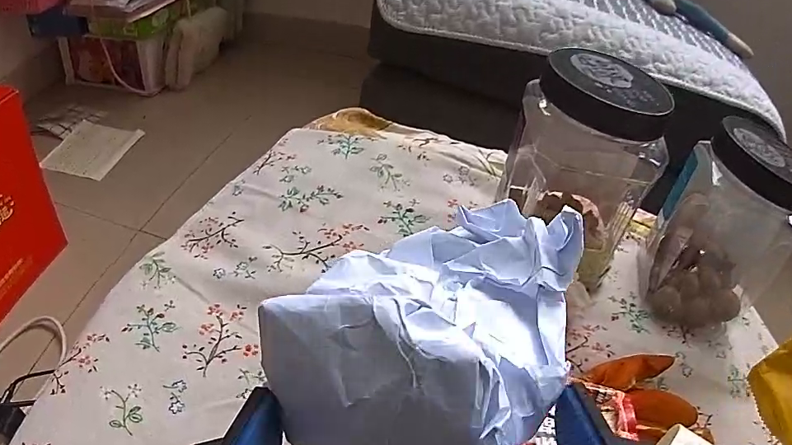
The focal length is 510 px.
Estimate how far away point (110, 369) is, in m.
0.284
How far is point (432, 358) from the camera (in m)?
0.095
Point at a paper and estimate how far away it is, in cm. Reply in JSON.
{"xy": [418, 365], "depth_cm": 9.6}
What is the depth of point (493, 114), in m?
0.641
